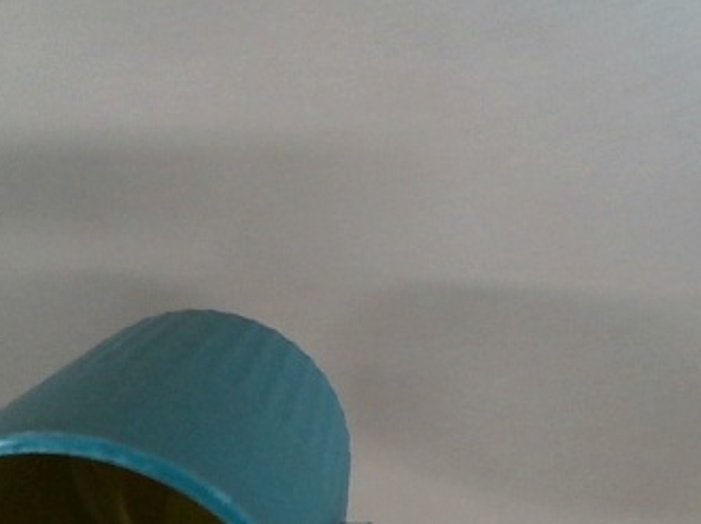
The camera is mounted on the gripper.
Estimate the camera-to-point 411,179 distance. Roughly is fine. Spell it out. twenty-nine centimetres
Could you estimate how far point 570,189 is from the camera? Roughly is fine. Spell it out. twenty-nine centimetres
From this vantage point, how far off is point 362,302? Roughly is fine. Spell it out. thirty-one centimetres
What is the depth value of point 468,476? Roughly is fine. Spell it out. thirty-two centimetres
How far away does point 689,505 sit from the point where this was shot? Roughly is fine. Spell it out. thirty-one centimetres
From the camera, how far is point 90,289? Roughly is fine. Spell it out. thirty-one centimetres
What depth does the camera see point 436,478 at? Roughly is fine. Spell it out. thirty-two centimetres
